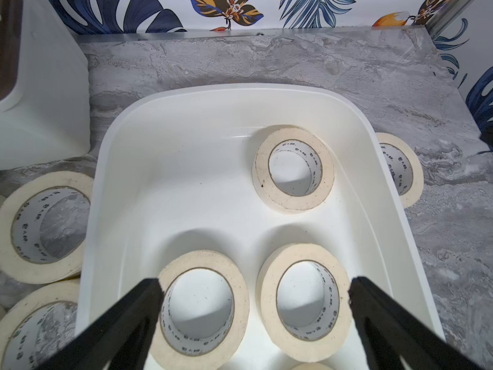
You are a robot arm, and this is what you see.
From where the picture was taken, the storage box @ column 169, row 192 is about 29.5 centimetres away.
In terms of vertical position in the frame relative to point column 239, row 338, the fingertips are further up.
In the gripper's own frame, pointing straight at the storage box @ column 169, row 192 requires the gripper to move down.
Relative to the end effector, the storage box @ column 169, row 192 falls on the left.
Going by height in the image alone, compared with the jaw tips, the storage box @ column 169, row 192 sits higher.
